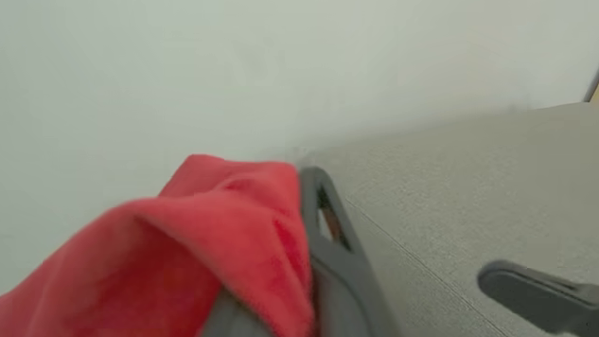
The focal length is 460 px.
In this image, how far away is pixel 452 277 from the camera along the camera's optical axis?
0.529 meters

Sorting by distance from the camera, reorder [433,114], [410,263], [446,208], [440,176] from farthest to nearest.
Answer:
[433,114] → [440,176] → [446,208] → [410,263]

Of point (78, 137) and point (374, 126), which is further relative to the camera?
point (374, 126)

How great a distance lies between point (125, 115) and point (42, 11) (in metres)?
0.164

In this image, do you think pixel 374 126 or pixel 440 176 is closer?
pixel 440 176

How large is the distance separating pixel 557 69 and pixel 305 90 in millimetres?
895

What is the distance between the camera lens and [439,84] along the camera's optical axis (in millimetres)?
991

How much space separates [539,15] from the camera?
1089 mm

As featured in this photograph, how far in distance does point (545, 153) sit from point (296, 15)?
49.8 centimetres

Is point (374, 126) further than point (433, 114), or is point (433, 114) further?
point (433, 114)

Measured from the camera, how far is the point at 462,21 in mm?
927

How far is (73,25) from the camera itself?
1.673 ft

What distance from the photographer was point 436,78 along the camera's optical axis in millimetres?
973

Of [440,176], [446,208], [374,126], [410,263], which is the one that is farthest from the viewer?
[374,126]

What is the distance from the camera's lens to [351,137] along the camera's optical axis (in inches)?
35.71

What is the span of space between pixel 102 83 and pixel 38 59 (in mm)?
79

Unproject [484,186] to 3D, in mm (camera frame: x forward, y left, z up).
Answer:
(674, -266, -24)

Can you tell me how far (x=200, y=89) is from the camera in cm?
65.2

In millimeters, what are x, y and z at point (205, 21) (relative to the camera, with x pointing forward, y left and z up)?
(606, 125, 198)

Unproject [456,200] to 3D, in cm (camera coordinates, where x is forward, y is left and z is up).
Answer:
(62.9, -21.1, -4.2)

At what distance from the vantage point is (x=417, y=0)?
822 mm

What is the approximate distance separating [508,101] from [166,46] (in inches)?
37.55

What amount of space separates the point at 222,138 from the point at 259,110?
0.075m
